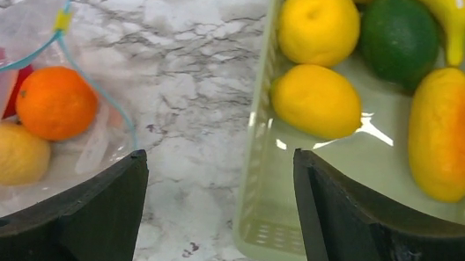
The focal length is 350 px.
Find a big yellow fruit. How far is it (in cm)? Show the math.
Location: (319, 17)
Edge pixels: (279, 25), (358, 25)
Size in pixels = 358 - 279 = 79 px
Real size: about 6.9 cm
Distance = focal length * real size / size in pixels = 350 * 6.9 / 79 = 30.6 cm
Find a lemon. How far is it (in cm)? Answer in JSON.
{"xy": [14, 155], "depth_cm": 33.0}
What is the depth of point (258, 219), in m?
0.350
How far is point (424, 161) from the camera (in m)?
0.296
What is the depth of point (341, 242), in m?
0.085
